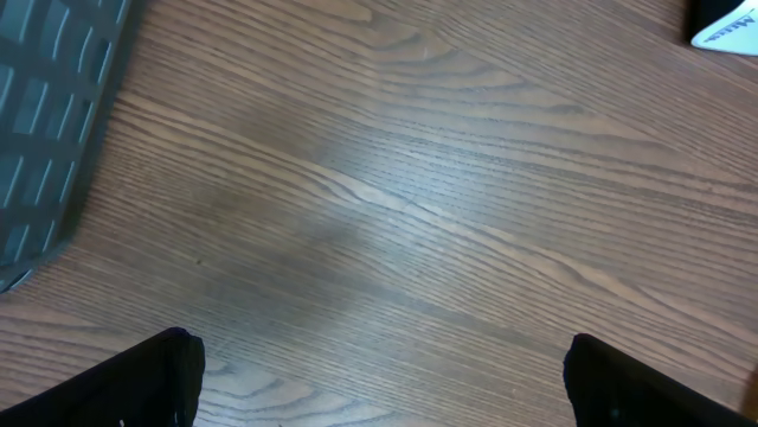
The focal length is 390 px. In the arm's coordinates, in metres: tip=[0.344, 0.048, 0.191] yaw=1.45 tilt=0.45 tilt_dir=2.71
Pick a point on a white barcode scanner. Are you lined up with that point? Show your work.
White barcode scanner: pixel (725, 18)
Spot straight below the gripper: (341, 251)
Error right in the picture ≈ 0.282 m
Error up in the picture ≈ 0.177 m
Picture right, in the arm's axes = (cos(yaw), sin(yaw)) = (cos(1.45), sin(1.45)) = (0.121, 0.993)
Picture up, in the arm's axes = (-sin(yaw), cos(yaw)) = (-0.993, 0.121)
Move = error right × picture right + error up × picture up = 0.282 × (0.121, 0.993) + 0.177 × (-0.993, 0.121) = (-0.142, 0.301) m
Target = tip + move = (0.344, 0.048) + (-0.142, 0.301) = (0.202, 0.349) m
Distance to move = √((-0.142)² + 0.301²) = 0.333 m
Lined up (within 0.02 m)? 0.333 ≥ 0.02, so no
